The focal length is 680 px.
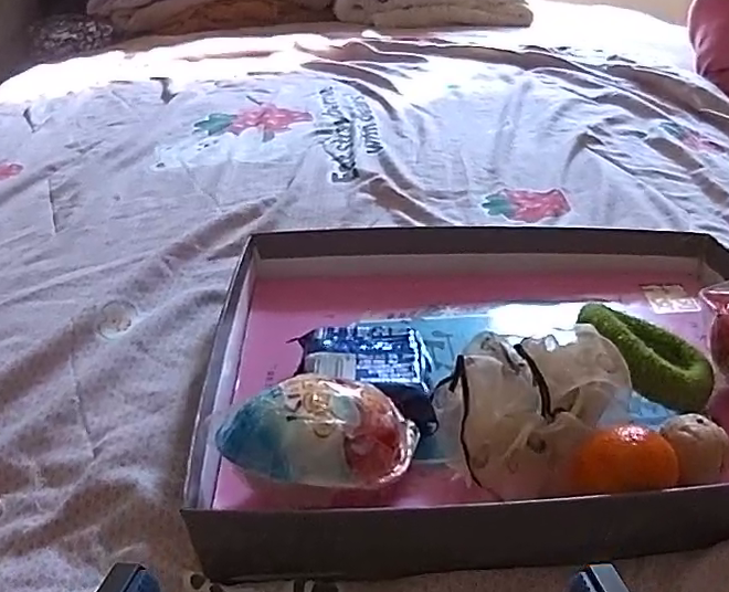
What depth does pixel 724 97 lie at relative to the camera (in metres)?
0.721

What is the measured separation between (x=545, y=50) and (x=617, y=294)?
0.629 metres

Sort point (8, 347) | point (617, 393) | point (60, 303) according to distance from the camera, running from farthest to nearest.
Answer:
point (60, 303), point (8, 347), point (617, 393)

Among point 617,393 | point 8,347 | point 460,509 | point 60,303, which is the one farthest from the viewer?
point 60,303

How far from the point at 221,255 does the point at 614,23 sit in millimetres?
1242

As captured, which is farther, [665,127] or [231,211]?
[665,127]

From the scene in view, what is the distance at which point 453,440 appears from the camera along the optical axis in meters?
0.252

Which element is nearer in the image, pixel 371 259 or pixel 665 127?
pixel 371 259

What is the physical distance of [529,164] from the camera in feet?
1.913

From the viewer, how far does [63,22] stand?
1202 mm

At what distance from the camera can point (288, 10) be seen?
1240 mm

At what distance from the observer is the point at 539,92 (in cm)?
74.7

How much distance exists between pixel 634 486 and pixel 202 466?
16.2 centimetres

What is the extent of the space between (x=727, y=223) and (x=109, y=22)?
1.175m

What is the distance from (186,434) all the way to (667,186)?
18.17 inches

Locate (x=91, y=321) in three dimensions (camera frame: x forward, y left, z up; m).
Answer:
(0.367, 0.155, -0.012)

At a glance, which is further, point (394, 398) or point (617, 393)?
point (394, 398)

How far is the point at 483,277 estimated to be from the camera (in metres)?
0.416

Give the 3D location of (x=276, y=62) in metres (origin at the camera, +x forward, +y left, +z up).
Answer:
(0.869, 0.115, 0.314)

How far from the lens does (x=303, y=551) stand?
0.224 m

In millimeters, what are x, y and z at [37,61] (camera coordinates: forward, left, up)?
(1163, 626, 474)

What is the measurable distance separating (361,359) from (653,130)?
50.5cm

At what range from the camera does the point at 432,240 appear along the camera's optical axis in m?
0.416
